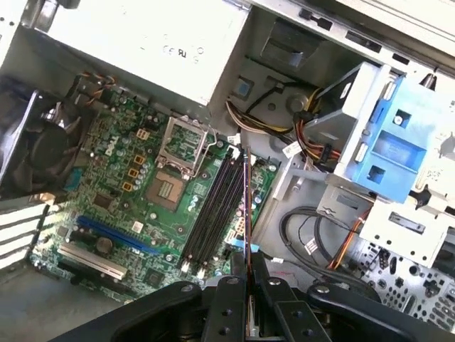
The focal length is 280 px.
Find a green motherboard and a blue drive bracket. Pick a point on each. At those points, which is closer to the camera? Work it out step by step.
Green motherboard: at (129, 197), depth ≈ 35.4 cm
Blue drive bracket: at (399, 133), depth ≈ 19.7 cm
Depths: 19.7 < 35.4
Closer: blue drive bracket
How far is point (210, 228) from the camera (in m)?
0.351
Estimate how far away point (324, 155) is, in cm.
32.5
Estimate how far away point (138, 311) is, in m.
0.089
